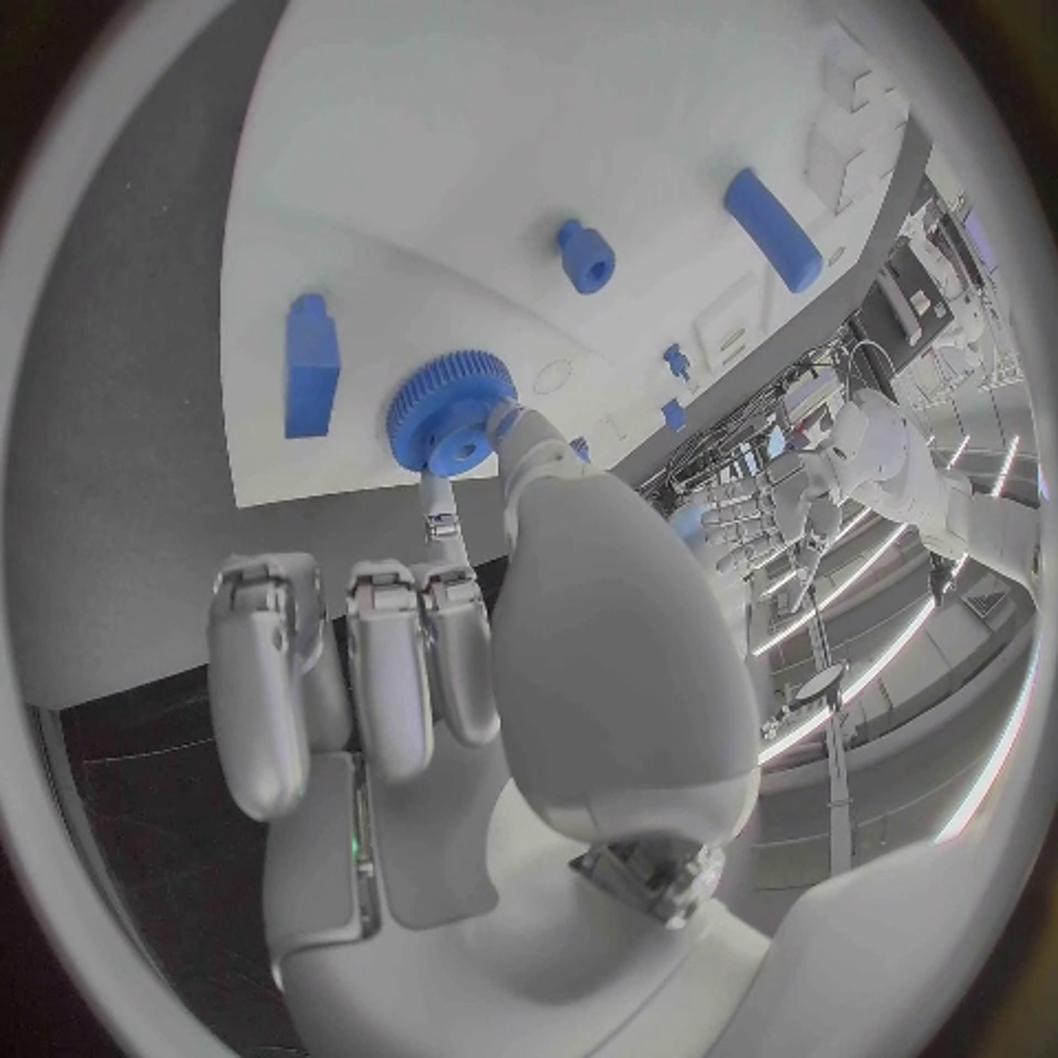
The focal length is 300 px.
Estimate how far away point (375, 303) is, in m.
0.071
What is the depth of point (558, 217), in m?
0.063
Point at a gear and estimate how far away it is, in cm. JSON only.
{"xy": [450, 411], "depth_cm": 11.2}
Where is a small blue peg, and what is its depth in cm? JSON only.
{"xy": [583, 252], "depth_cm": 6.2}
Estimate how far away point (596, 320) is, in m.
0.111
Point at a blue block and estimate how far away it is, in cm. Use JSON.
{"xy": [311, 364], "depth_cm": 5.2}
